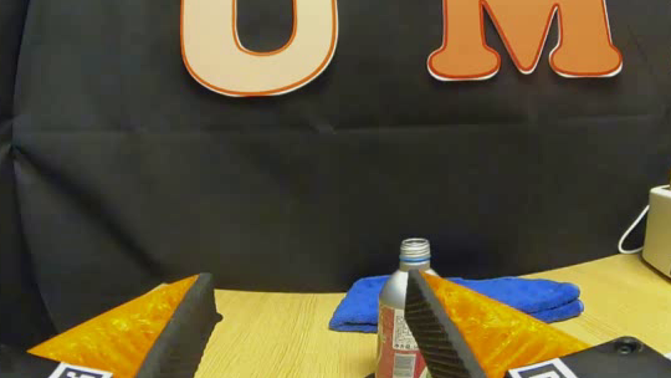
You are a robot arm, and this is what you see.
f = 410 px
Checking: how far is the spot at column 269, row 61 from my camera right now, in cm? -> 50 centimeters
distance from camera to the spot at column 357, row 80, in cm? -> 50 centimeters
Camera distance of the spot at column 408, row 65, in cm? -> 49 centimeters
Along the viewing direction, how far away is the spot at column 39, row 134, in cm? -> 52 centimeters
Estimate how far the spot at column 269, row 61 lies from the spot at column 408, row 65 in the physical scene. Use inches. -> 7 inches
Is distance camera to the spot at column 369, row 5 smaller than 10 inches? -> No
